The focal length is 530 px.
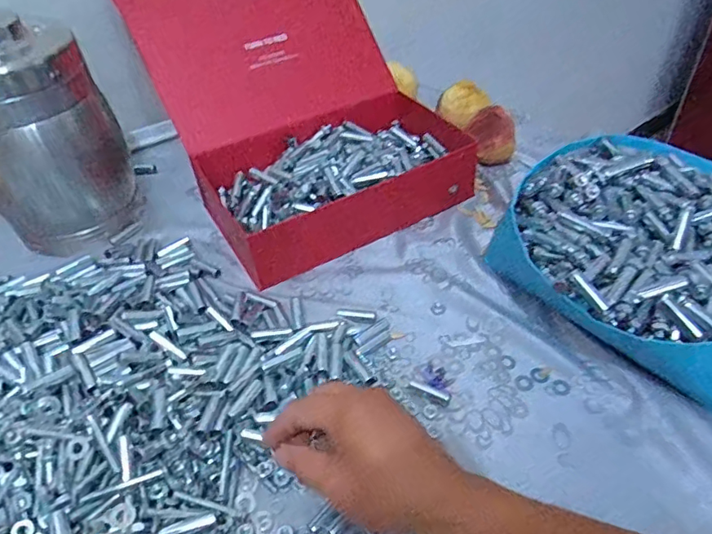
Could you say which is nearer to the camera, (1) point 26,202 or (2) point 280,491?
(2) point 280,491

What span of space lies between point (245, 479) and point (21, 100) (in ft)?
1.434

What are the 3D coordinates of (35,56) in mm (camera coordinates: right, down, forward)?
(-316, -208, 545)

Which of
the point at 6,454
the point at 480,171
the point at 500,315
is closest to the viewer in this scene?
the point at 6,454

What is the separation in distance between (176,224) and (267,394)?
0.979 feet

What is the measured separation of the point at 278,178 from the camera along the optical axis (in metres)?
0.639

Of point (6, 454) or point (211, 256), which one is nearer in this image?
point (6, 454)

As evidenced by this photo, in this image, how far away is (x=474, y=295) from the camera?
21.67 inches

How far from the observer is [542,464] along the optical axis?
417mm

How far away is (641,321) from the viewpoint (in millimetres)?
416

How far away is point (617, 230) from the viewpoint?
18.81 inches

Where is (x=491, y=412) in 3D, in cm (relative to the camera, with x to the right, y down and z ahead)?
(11.9, 12.8, 45.5)

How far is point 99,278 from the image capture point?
0.581m

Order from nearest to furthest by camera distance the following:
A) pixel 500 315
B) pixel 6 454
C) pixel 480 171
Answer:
pixel 6 454 < pixel 500 315 < pixel 480 171

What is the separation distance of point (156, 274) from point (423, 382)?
1.044 ft

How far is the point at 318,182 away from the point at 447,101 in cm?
25.5

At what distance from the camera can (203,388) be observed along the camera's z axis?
46.0cm

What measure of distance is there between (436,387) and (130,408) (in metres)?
0.254

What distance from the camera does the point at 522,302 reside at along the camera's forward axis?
0.538 metres

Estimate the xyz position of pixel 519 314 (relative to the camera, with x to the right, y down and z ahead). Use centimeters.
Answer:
(16.6, 4.8, 52.7)

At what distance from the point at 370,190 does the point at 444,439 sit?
0.308m

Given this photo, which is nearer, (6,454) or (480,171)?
(6,454)

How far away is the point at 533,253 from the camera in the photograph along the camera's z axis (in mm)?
491
